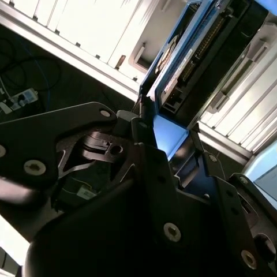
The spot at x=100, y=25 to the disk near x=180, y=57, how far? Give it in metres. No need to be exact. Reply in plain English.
The disk near x=180, y=57 lies at a distance from the spot at x=100, y=25 of about 0.31 metres.
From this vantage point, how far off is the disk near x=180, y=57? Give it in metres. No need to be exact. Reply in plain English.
The range from the camera to the disk near x=180, y=57 is 0.14 metres.
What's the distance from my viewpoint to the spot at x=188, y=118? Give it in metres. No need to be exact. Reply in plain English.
Seen from the camera, the spot at x=188, y=118 lies at a depth of 0.13 metres.
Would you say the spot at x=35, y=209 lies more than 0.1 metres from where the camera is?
No
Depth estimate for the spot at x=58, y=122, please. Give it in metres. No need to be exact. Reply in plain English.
In this image, the depth of the spot at x=58, y=122 is roughly 0.09 metres.
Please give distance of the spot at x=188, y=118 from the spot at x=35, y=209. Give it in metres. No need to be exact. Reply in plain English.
From the spot at x=188, y=118 to the spot at x=35, y=209 it is 0.10 metres.
